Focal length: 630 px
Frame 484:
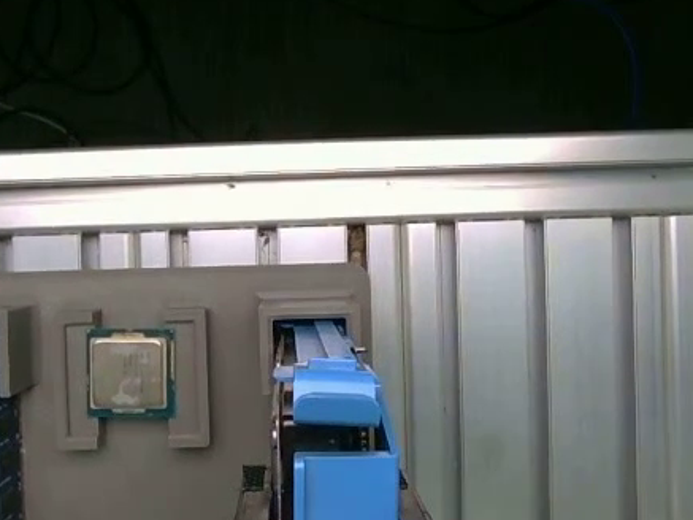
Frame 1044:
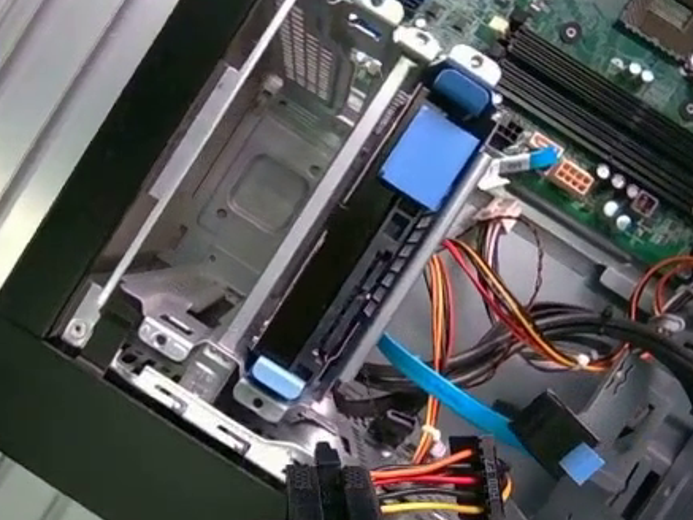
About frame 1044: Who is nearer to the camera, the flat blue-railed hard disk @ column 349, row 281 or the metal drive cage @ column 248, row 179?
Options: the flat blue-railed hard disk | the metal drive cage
the flat blue-railed hard disk
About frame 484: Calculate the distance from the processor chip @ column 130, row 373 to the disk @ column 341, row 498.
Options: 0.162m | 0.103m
0.162m
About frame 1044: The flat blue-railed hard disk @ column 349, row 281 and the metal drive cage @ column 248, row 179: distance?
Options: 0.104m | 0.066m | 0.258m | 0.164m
0.164m
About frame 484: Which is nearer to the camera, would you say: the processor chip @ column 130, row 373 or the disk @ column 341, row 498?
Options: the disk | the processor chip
the disk
